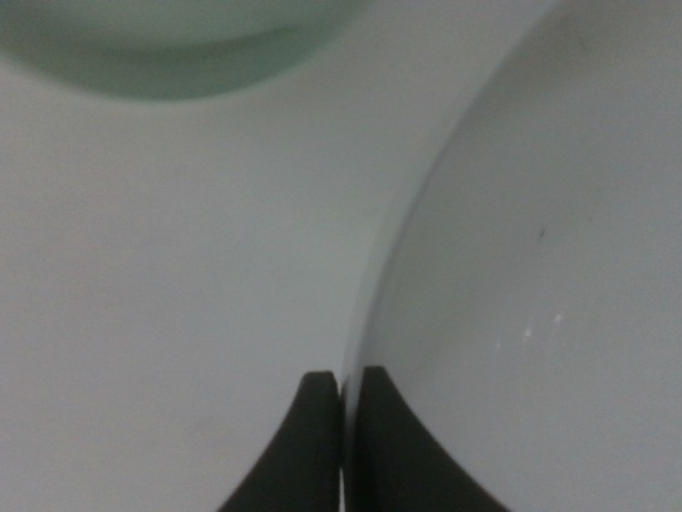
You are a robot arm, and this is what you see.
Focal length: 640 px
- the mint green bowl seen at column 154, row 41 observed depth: 23.3 cm
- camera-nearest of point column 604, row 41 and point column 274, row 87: Point column 604, row 41
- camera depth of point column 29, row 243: 22.8 cm
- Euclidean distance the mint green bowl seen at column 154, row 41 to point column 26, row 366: 12.5 cm
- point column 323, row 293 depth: 25.3 cm
